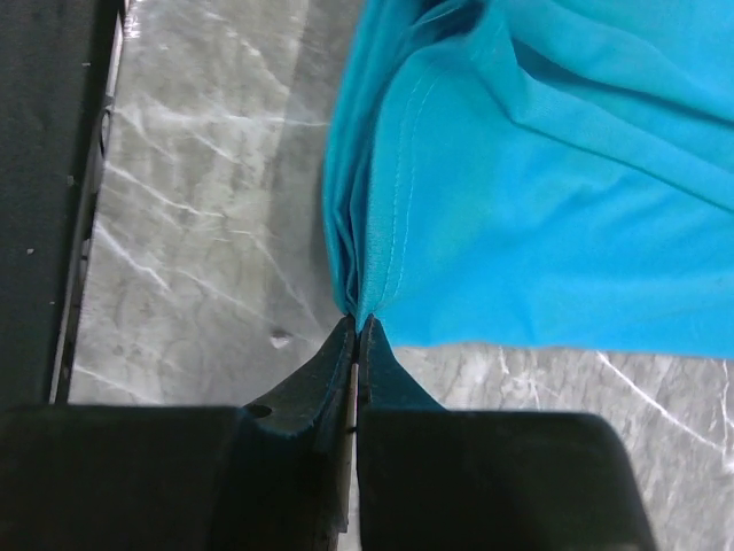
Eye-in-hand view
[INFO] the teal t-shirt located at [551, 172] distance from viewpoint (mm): 202
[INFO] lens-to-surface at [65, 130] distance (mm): 142
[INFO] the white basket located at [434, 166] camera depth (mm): no white basket in view
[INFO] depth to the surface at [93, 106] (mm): 143
